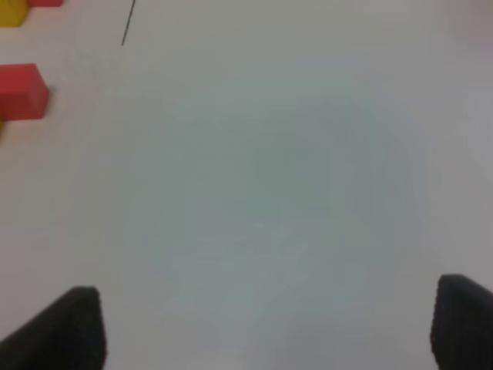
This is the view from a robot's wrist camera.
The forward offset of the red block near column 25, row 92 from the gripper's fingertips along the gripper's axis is 36.2 centimetres.
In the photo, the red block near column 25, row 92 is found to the left of the gripper.
